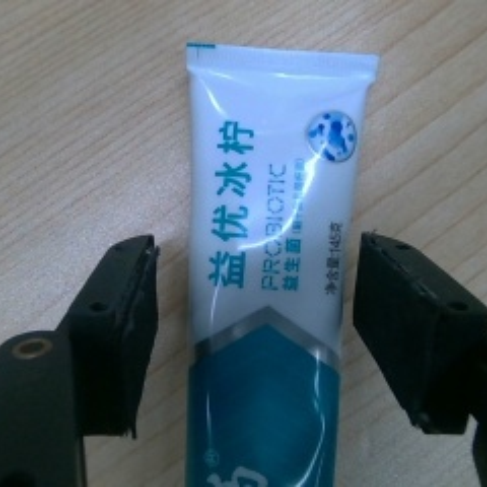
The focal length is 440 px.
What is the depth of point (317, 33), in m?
0.116
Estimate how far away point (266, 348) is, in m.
0.097
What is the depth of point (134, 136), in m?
0.117
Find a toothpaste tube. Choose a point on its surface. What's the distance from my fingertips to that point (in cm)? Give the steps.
Where the fingertips would meet: at (248, 272), depth ≈ 11.4 cm
Toothpaste tube: at (279, 100), depth ≈ 10.3 cm
Ahead = object depth - fingertip depth = 10.3 - 11.4 = -1.1 cm
Right of the fingertips ≈ 0.6 cm
Down from the fingertips ≈ -4.1 cm
Distance = √(ahead² + right² + down²) = √((-1.1)² + 0.6² + (-4.1)²) = 4.3 cm
